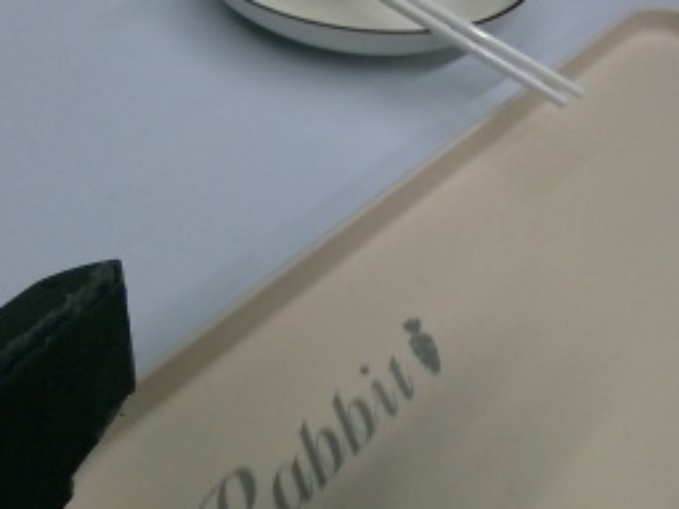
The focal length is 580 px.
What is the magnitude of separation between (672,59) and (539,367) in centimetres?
21.0

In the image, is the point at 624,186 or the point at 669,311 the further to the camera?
the point at 624,186

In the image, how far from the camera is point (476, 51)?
25.9cm

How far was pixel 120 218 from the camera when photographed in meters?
0.221

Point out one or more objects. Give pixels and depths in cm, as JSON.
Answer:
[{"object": "chopsticks", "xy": [436, 27], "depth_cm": 25.9}, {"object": "tray", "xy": [595, 255], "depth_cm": 22.1}]

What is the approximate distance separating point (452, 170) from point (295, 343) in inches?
3.90

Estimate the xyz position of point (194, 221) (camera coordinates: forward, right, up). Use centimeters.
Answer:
(22.3, -5.5, 1.3)

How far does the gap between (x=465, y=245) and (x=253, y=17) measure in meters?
0.142

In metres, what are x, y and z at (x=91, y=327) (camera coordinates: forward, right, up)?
(0.077, -0.032, -0.010)

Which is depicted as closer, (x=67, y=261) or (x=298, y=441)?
(x=298, y=441)

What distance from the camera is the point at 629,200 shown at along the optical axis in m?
0.239

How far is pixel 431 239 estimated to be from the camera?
22.0 centimetres

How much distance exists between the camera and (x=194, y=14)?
293 mm

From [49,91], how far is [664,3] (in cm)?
34.6

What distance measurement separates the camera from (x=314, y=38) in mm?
254

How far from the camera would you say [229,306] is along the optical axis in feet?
0.663

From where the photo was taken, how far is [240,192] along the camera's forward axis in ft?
0.761

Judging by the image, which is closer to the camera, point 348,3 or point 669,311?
point 669,311
